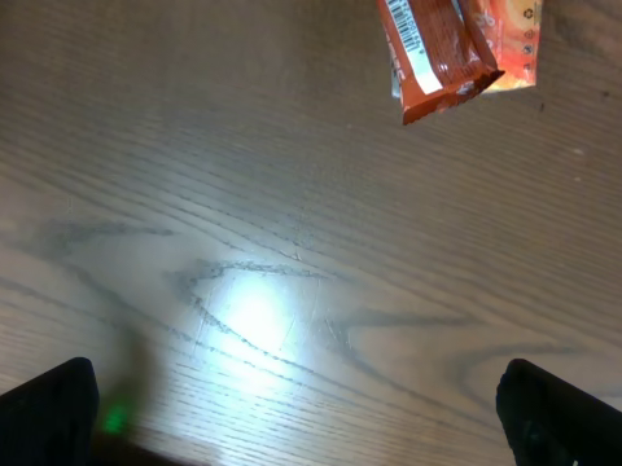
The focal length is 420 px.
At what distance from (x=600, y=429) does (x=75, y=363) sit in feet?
0.320

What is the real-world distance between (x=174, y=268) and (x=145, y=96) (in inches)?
4.39

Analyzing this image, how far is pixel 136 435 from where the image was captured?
32.5cm

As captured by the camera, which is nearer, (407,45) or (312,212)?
(407,45)

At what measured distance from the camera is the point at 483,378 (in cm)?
32.0

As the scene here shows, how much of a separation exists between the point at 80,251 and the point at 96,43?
0.432 ft

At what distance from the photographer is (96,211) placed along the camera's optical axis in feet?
0.877

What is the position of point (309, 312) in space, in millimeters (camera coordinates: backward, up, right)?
(-297, -56, -2)

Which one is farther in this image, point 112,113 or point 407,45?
point 112,113

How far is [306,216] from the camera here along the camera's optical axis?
0.901 ft

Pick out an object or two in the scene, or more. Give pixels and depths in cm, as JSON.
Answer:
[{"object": "orange wrapper", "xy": [456, 52], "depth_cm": 20.1}]

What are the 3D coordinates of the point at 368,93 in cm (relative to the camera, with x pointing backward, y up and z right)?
(-25.3, 8.3, 3.4)

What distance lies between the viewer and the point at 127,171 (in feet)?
0.854

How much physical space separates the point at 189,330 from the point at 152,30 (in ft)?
0.642

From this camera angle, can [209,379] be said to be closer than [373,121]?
No

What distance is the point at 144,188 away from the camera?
26.4 centimetres

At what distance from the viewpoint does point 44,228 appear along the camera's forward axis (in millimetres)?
269

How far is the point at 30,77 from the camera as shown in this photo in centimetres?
24.1
